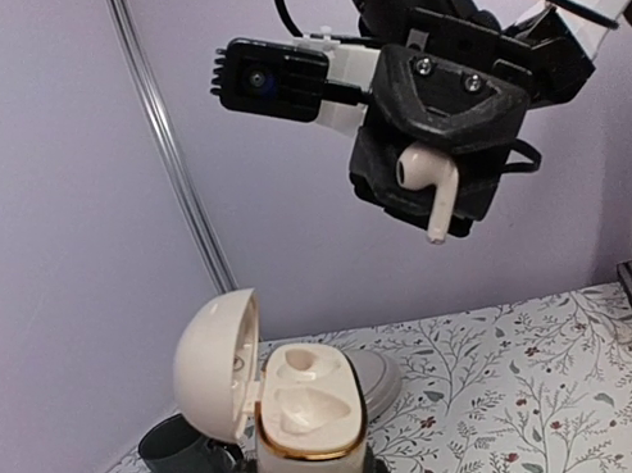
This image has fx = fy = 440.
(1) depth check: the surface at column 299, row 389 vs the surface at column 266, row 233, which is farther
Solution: The surface at column 266, row 233
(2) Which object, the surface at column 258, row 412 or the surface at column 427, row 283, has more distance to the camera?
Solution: The surface at column 427, row 283
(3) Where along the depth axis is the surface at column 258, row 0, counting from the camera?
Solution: 68.9 centimeters
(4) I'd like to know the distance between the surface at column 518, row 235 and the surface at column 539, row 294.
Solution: 10.7 centimeters
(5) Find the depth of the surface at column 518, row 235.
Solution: 63.8 centimeters
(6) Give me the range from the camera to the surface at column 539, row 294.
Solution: 64.8 centimeters
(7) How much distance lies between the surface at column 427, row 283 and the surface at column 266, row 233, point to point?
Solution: 31.8 centimeters
